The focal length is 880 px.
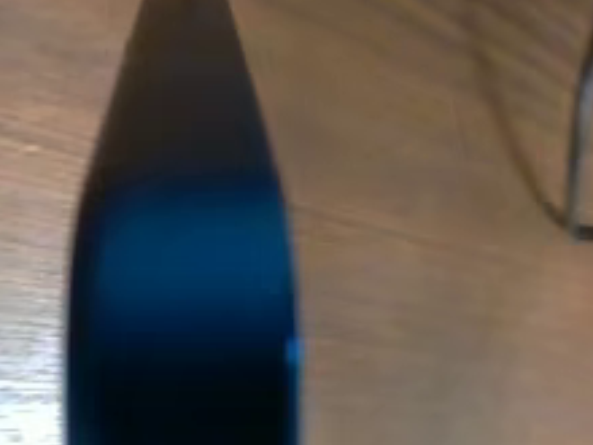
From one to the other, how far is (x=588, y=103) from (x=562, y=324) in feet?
0.343

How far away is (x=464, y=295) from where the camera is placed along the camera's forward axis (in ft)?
1.202

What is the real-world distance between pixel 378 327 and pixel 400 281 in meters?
0.019

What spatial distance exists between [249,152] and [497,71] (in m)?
0.299

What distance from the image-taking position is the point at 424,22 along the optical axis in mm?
308

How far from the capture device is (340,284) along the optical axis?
310 mm

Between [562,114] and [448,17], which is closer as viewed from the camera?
[448,17]

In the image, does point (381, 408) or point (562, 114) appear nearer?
point (381, 408)

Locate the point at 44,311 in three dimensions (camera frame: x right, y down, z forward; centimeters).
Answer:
(-6.8, 2.4, 22.8)

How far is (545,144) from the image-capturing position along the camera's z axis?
1.246ft

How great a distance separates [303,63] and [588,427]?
0.302m

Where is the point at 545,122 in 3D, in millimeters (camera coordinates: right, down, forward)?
(100, -40, 375)

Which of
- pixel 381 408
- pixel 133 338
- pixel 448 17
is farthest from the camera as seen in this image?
pixel 381 408

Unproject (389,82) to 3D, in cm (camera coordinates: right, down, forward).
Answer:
(3.0, -4.6, 30.2)

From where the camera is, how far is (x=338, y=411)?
32.7cm

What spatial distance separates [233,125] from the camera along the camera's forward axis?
63mm

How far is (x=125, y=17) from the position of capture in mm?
227

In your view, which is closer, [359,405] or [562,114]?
[359,405]

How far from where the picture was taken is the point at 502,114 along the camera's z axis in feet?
1.159

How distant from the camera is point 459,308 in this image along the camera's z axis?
0.366 metres

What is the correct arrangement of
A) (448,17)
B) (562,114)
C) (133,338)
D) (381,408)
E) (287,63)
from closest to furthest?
(133,338) < (287,63) < (448,17) < (381,408) < (562,114)

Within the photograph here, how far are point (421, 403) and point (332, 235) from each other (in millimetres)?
102
